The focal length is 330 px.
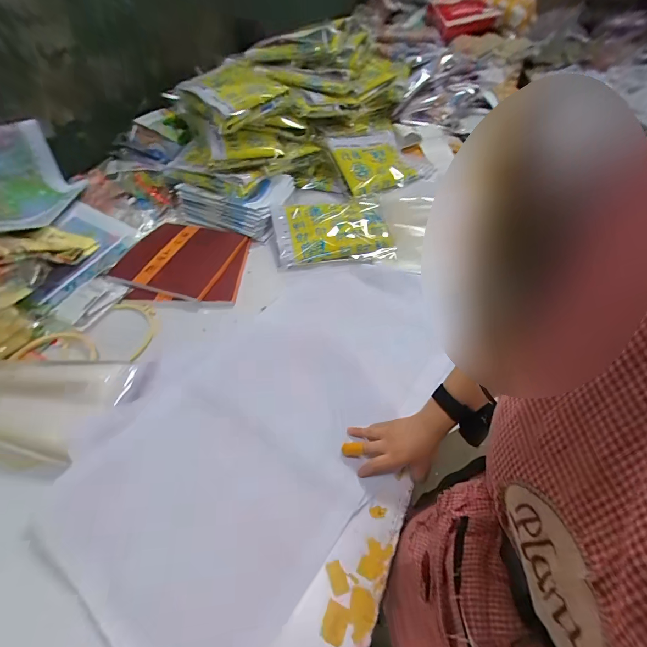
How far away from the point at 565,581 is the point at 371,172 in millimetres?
1148

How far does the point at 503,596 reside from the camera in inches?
11.00

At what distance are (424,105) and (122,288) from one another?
1341 mm

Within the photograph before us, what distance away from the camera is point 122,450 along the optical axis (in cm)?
58.9

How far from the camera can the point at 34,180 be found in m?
0.859

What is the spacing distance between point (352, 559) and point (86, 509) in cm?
42.9

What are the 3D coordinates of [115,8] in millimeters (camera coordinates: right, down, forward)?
(-504, -763, 809)

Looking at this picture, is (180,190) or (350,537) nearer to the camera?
(350,537)

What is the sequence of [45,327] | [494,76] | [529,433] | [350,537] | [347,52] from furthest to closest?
[494,76], [347,52], [45,327], [350,537], [529,433]

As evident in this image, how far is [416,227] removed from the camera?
975 millimetres

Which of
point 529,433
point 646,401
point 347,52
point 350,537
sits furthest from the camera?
point 347,52

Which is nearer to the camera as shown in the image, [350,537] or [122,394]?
[350,537]

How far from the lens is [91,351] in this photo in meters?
0.758

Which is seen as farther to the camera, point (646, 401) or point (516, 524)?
point (516, 524)

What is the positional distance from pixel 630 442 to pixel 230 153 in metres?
1.016

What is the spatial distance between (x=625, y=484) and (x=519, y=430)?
2.69 inches

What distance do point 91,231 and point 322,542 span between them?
920 mm

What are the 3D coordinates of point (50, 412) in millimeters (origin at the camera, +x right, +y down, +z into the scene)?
(-488, 159, 598)

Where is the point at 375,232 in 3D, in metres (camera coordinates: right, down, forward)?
(0.146, -0.255, 0.936)

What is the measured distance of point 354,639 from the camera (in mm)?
465

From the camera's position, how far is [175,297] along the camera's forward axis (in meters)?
0.826

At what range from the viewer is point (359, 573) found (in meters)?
0.511

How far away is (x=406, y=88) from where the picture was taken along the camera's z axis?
1.389m
